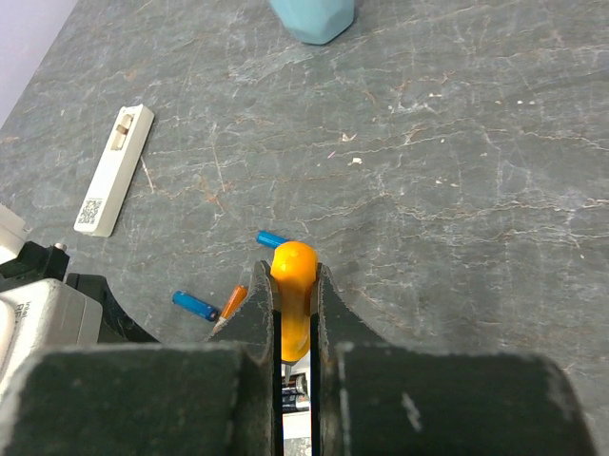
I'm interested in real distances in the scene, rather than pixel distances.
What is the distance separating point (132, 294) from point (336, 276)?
193 mm

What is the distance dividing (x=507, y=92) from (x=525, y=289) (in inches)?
5.48

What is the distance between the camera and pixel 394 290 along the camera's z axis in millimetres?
242

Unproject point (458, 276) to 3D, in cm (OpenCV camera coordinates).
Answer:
(9.6, 3.0, 22.8)

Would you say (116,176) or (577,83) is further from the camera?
(116,176)

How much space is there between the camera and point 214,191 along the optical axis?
1.109 feet

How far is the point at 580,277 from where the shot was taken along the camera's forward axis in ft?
0.664

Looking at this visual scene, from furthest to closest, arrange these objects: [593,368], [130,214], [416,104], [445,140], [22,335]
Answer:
[130,214], [416,104], [445,140], [593,368], [22,335]

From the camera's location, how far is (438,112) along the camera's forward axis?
0.900 ft

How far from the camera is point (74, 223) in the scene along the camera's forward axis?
409mm

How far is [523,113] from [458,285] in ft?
0.415

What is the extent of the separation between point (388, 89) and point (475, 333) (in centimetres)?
19.7

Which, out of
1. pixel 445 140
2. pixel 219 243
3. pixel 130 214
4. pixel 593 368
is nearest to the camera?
pixel 593 368

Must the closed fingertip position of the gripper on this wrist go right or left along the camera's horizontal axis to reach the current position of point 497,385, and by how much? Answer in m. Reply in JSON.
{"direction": "right", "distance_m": 0.019}

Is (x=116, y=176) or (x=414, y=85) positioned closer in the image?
(x=414, y=85)

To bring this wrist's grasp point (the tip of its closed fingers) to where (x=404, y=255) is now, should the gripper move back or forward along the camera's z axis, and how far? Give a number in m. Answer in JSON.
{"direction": "forward", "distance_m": 0.098}

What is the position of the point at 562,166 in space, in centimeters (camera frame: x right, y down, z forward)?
(16.0, -3.8, 22.6)

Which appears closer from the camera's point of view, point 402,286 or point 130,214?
point 402,286

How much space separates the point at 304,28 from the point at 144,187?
220mm

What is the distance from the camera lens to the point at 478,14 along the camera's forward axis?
29.1 centimetres

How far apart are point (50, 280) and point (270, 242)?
0.170 metres

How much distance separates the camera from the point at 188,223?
33.7cm

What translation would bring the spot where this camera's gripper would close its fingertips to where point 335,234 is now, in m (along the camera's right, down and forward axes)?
(0.026, -0.014, 0.124)

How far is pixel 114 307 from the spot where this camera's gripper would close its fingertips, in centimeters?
12.2

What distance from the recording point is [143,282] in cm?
33.4

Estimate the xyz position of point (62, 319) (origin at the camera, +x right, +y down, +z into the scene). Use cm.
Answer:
(-7.9, 3.0, 12.1)

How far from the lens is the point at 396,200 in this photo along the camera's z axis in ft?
0.863
